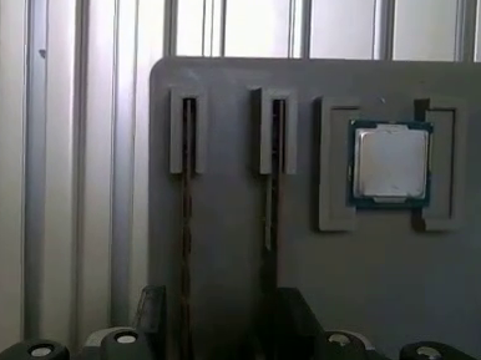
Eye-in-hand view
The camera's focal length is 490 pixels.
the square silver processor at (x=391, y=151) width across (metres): 0.032
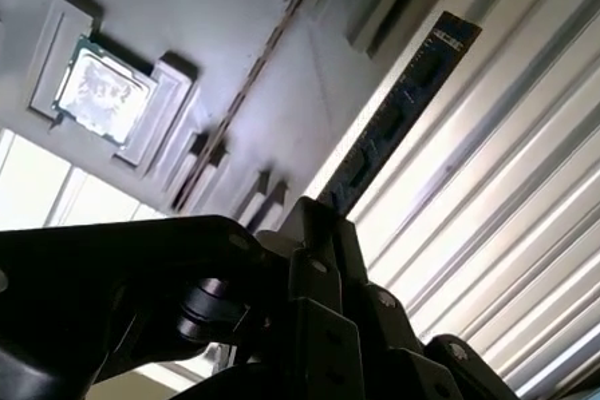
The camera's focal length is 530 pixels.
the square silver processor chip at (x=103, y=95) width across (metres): 0.036
